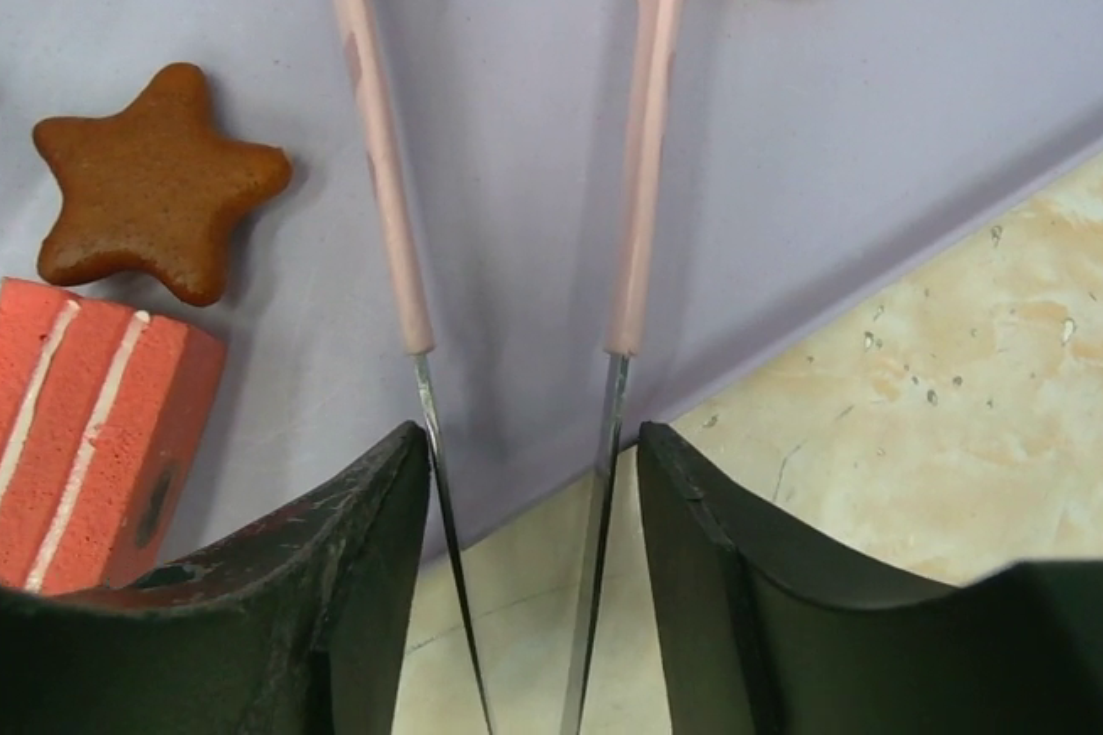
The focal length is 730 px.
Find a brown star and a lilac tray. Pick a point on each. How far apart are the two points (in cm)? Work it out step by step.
Brown star: pixel (164, 182), depth ≈ 14.5 cm
Lilac tray: pixel (894, 95), depth ≈ 17.3 cm
Offset across the image ≈ 16.2 cm
Depth offset = 17.3 − 14.5 = 2.8 cm
Straight-line distance = √(offset across the image² + depth offset²) = √(16.2² + 2.8²) = 16.4 cm
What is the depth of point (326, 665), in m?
0.08
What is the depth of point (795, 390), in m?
0.17
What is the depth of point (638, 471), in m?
0.14
